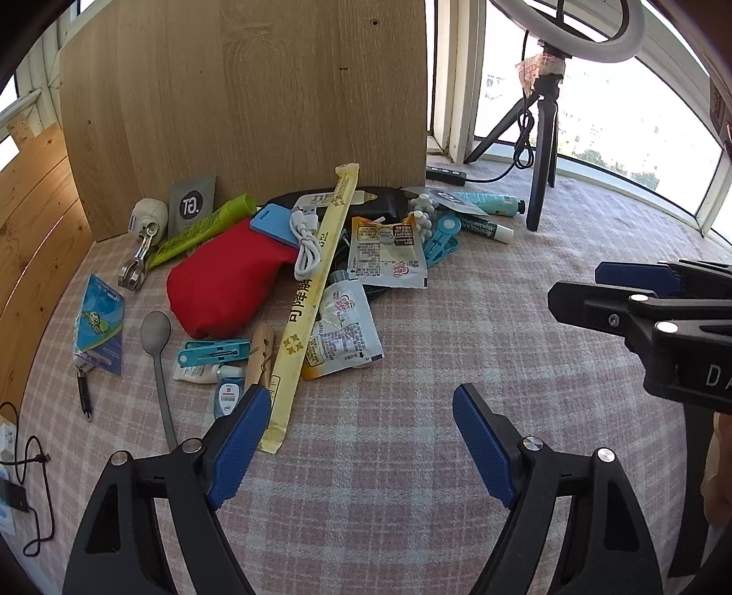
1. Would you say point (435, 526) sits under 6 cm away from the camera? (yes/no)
no
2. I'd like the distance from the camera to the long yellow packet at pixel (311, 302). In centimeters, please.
18.4 cm
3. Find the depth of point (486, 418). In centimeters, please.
8.4 cm
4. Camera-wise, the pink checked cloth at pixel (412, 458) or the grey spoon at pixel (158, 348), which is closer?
the pink checked cloth
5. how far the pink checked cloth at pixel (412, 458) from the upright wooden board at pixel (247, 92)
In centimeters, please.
34.1 cm
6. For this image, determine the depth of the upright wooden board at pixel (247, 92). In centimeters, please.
20.1 cm
